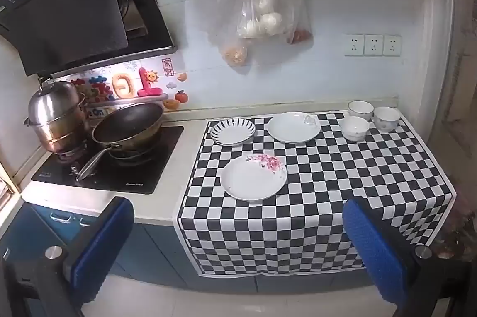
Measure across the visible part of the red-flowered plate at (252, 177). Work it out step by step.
Actual size ≈ 23.8 cm
Opposite edges: (220, 182), (287, 172)
Apparent size = √((287 - 220)² + (182 - 172)²) = 68 px
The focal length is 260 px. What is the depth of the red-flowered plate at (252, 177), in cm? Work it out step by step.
Distance = focal length · actual size / apparent size = 260 · 23.8 / 68 = 91.0 cm
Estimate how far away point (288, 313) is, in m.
1.089
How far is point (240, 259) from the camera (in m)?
0.813
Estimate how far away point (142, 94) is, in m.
1.213
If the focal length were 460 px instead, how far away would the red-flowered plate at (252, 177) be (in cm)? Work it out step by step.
Distance = focal length · actual size / apparent size = 460 · 23.8 / 68 = 161.0 cm
